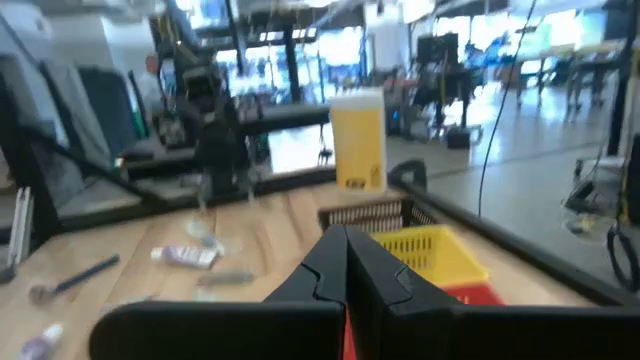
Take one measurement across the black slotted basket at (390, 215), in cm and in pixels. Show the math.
Real size ≈ 15.6 cm
Opposite edges: (321, 224), (425, 211)
Apparent size = √((425 − 321)² + (224 − 211)²) = 105 px
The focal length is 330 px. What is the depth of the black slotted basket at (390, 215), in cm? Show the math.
Distance from the camera = focal length × real size / apparent size = 330 × 15.6 / 105 = 49.0 cm
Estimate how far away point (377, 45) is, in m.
4.251
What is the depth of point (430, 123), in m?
4.410
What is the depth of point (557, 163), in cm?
318.7
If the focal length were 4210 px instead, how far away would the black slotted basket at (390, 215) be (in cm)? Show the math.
Distance from the camera = focal length × real size / apparent size = 4210 × 15.6 / 105 = 625.5 cm
